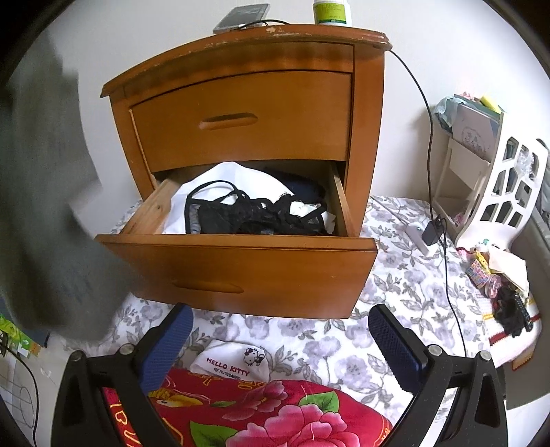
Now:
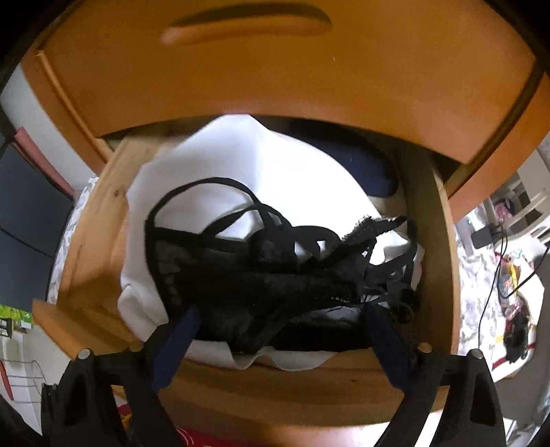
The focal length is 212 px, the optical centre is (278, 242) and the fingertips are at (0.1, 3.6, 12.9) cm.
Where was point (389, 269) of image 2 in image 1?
[306, 218]
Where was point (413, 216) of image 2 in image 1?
[330, 203]
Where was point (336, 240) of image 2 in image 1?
[270, 203]
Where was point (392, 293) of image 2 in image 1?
[309, 229]
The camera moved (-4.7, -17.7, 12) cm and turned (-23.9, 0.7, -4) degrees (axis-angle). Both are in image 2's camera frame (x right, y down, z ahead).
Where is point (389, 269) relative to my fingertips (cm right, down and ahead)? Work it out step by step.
Match in image 1: (306, 218)
Lens distortion: significant, but it mostly cancels in the depth
Corrected for the turn = (306, 218) rotated by (23.9, -0.7, 4) degrees = (313, 120)
Shift in y = 120 - 269 = -149 px
Pixels from centre = 120 - 242 = -122 px
Depth = (focal length × move down - pixels from centre × move ahead) / shift = (212 × (-17.7) - (-122) × 12) / (-149) = (-3752.4 - (-1464)) / (-149) = -2288.4 / (-149) = 15.4 cm
Right of the camera ≈ 9.0 cm
Down from the camera ≈ 2.2 cm
From the fingertips = (right, down, depth) - fingertips = (9.0, 2.2, 15.4) - (0.1, 3.6, 12.9) = (8.9, -1.4, 2.5) cm
Between the fingers? no
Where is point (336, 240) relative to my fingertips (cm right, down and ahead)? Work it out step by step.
Match in image 1: (270, 203)
Lens distortion: small
Corrected for the turn = (270, 203) rotated by (23.9, -0.7, 4) degrees = (272, 97)
Shift in y = 97 - 240 = -143 px
Pixels from centre = 97 - 242 = -145 px
Depth = (focal length × move down - pixels from centre × move ahead) / shift = (212 × (-17.7) - (-145) × 12) / (-143) = (-3752.4 - (-1740)) / (-143) = -2012.4 / (-143) = 14.1 cm
Right of the camera = (x - centre x) × depth / focal length = (336 - 278) × 14.1 / 212 = 3.9 cm
Down from the camera = (y - centre y) × depth / focal length = (240 - 242) × 14.1 / 212 = -0.1 cm
From the fingertips = (right, down, depth) - fingertips = (3.9, -0.1, 14.1) - (0.1, 3.6, 12.9) = (3.8, -3.7, 1.2) cm
Between the fingers? no
